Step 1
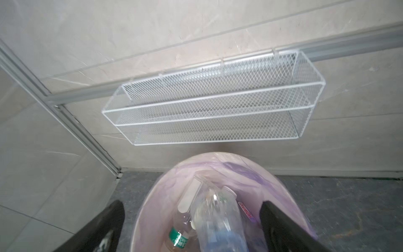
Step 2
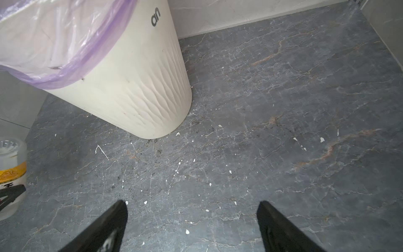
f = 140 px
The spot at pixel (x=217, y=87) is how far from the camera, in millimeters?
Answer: Looks like 399 mm.
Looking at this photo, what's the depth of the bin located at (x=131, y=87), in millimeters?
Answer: Looks like 207 mm.
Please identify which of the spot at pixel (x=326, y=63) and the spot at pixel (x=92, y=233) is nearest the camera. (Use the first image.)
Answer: The closer one is the spot at pixel (x=92, y=233).
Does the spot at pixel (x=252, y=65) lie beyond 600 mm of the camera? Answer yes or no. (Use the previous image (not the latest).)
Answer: No
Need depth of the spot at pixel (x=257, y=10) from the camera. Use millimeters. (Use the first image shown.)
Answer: Somewhere near 271 mm.
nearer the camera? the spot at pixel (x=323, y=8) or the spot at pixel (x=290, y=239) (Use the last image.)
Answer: The spot at pixel (x=290, y=239) is the nearer one.
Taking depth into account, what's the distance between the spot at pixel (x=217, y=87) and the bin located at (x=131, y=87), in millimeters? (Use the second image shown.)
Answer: Close to 255 mm.
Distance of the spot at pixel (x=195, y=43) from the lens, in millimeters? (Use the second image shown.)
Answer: It's about 491 mm away.
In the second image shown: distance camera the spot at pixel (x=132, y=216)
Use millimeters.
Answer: About 322 mm.
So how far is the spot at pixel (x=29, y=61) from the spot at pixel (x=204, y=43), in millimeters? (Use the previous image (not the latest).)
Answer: Looks like 553 mm.
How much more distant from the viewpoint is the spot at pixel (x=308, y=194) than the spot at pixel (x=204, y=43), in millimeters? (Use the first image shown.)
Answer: By about 148 mm.
